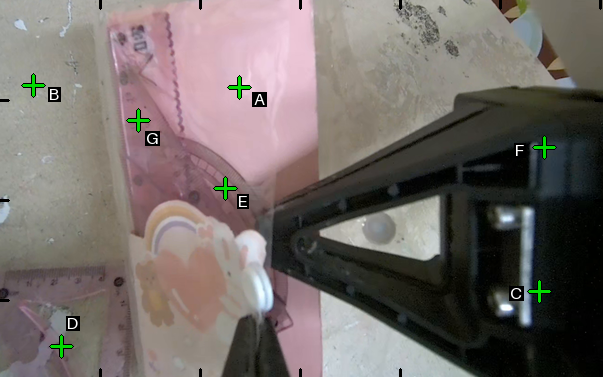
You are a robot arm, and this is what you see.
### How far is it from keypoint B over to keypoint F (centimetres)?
21.6

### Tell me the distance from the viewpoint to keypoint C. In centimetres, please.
8.0

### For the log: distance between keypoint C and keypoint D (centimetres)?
17.3

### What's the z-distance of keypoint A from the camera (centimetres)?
9.9

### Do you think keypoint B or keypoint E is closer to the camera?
keypoint E

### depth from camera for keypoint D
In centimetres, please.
13.0

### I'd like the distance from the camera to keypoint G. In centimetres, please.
9.5

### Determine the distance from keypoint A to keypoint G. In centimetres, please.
3.5

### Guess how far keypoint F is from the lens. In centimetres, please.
7.2

